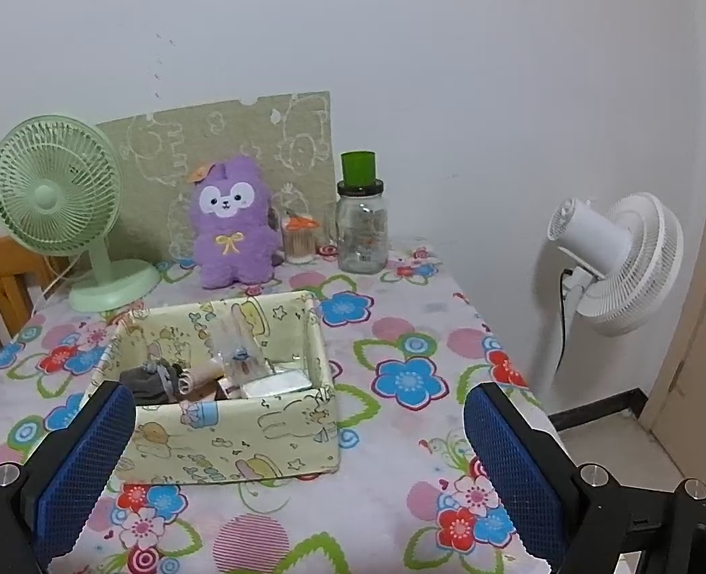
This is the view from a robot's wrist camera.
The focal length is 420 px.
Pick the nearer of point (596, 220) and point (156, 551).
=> point (156, 551)
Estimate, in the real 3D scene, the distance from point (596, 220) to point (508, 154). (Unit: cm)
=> 21.7 cm
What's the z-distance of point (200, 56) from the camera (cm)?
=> 59.3 cm
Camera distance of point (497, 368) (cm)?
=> 44.3 cm
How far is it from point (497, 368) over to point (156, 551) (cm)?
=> 38.1 cm
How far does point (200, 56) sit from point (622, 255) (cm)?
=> 82.6 cm
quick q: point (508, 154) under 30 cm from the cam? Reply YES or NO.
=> NO
